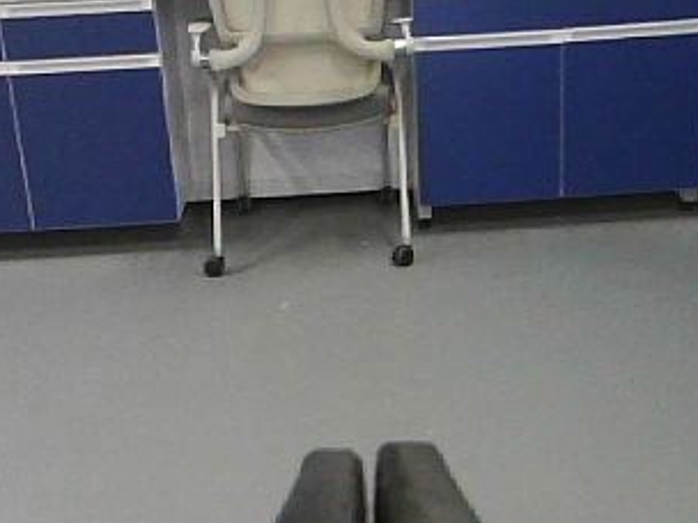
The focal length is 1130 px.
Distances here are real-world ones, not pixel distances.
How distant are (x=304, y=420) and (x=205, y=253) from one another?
3.234ft

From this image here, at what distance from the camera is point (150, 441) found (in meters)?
2.10

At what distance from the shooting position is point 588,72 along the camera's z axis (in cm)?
290.0

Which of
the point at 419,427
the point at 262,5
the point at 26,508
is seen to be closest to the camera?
the point at 26,508

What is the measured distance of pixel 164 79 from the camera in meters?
2.88

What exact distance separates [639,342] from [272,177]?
53.24 inches

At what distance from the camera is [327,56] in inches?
106.18

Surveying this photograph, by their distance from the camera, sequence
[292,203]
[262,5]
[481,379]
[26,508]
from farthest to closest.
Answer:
[292,203]
[262,5]
[481,379]
[26,508]

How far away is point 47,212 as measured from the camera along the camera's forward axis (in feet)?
9.81

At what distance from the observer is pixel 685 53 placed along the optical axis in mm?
2890

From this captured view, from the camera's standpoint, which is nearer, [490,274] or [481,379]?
[481,379]

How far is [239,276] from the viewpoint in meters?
2.83

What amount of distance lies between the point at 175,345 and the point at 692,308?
3.731ft

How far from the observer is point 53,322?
263.6 centimetres

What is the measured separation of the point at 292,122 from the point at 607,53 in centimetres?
83.3

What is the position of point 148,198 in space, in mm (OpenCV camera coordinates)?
(-528, -167, 2988)

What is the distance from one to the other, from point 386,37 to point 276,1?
324 mm

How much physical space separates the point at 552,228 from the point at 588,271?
32.0 centimetres

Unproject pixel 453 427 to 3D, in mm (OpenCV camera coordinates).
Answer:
(193, 305, 2076)

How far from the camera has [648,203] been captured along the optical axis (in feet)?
10.45

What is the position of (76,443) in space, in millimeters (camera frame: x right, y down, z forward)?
(-500, 336, 2107)

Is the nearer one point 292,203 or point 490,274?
point 490,274

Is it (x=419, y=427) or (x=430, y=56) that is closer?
(x=419, y=427)
